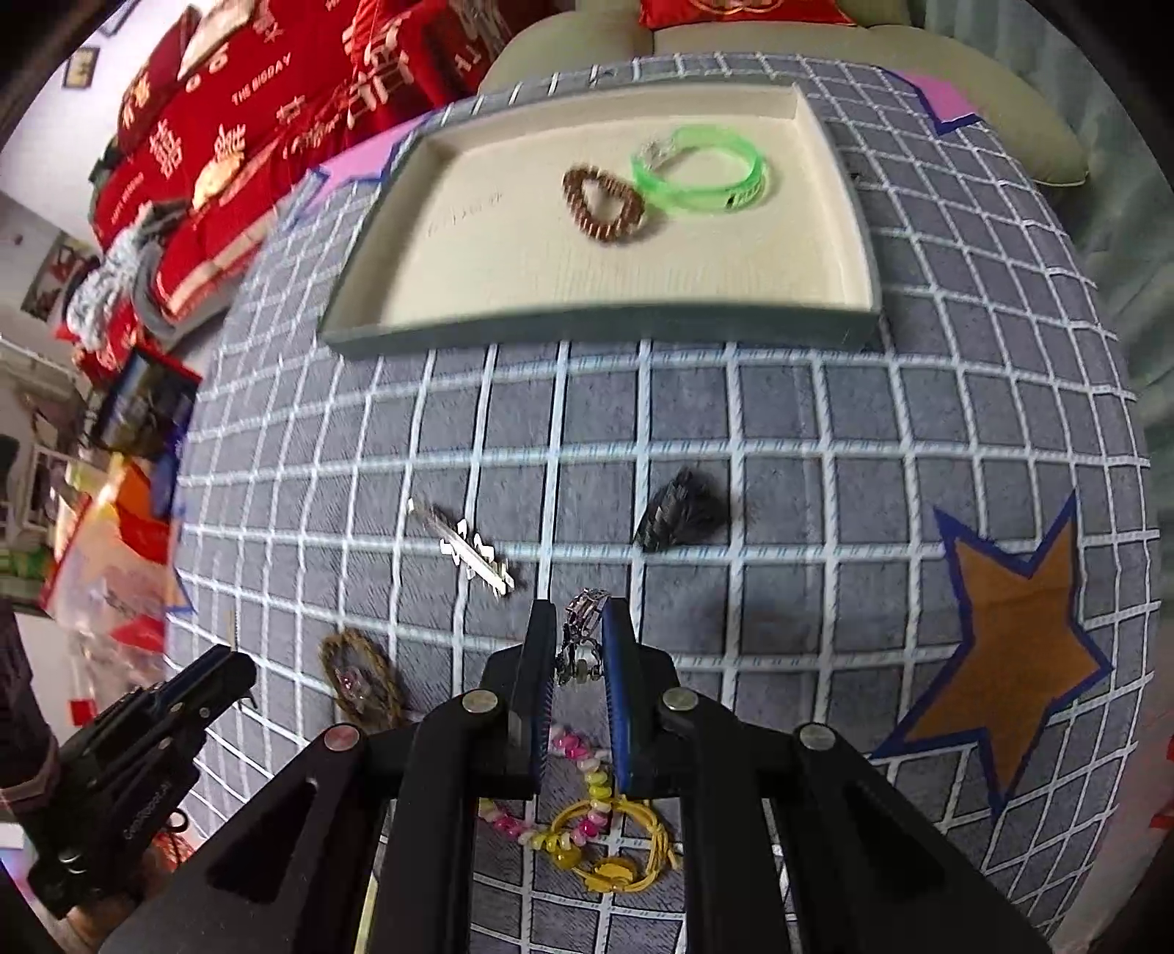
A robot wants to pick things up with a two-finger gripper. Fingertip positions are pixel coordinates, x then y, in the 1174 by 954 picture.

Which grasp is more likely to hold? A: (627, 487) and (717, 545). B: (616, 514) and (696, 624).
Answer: A

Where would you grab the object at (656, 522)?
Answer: [[634, 482], [707, 547]]

